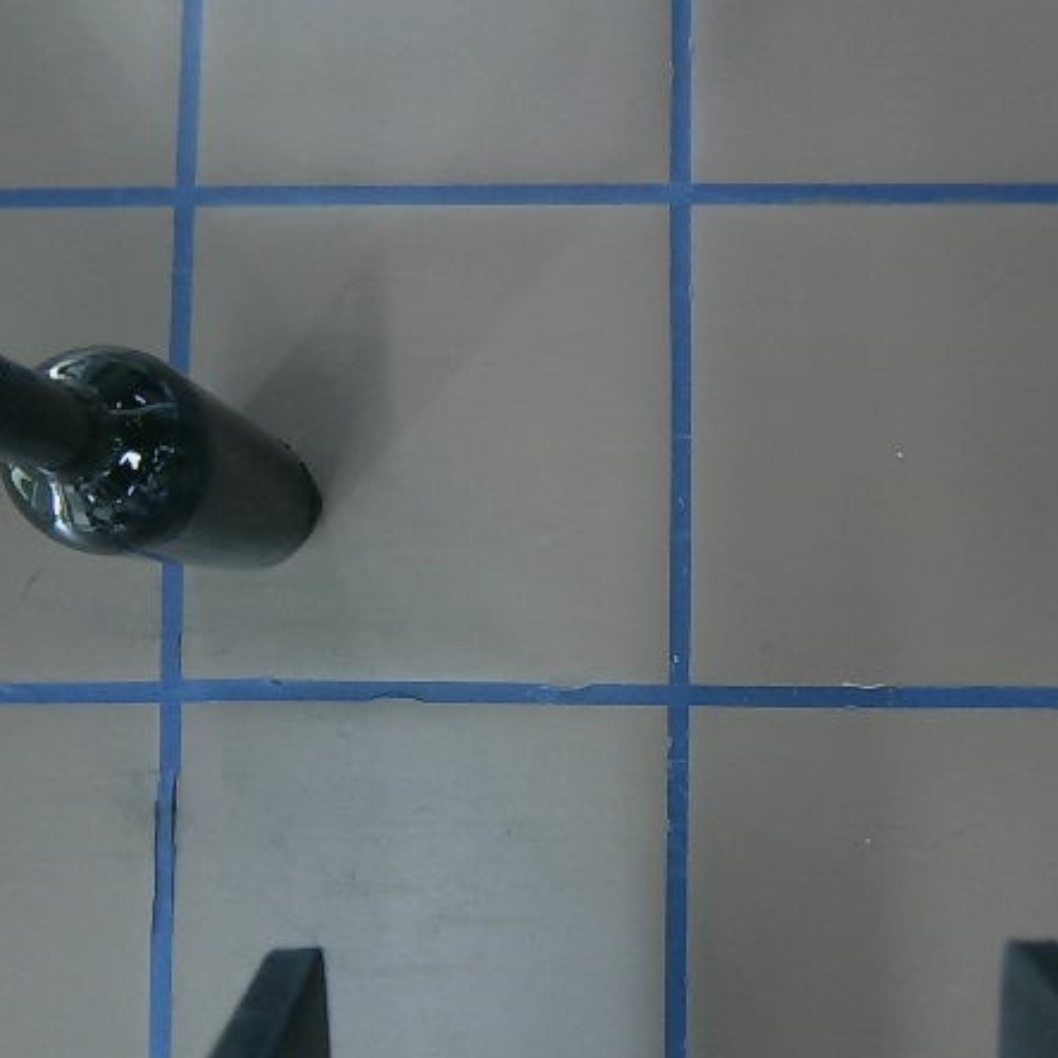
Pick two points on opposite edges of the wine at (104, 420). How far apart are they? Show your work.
True span: about 6.8 cm
Endpoints: (91, 553), (112, 347)
Span in the image = sqrt((112 - 91)^2 + (553 - 347)^2) = 207 px
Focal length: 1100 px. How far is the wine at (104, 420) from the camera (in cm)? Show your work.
Depth = focal length * true span / span in the image = 1100 * 6.8 / 207 = 36.1 cm
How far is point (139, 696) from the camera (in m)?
0.525
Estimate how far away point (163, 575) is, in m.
0.528
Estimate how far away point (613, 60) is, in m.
0.532
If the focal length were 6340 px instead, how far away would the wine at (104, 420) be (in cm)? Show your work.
Depth = focal length * true span / span in the image = 6340 * 6.8 / 207 = 208.3 cm
